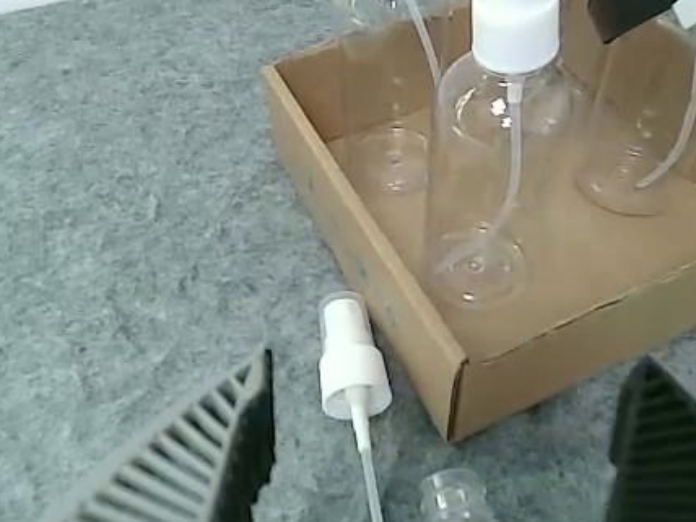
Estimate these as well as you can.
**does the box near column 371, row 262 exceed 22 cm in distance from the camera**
yes

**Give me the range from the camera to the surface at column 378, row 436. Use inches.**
Somewhere near 10.9 in.

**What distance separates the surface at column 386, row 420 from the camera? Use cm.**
Estimated at 28.1 cm.

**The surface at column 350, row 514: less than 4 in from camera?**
no

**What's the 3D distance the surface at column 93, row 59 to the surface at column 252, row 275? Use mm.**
Estimated: 198 mm.

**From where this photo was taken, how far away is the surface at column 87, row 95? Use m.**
0.423 m, roughly.

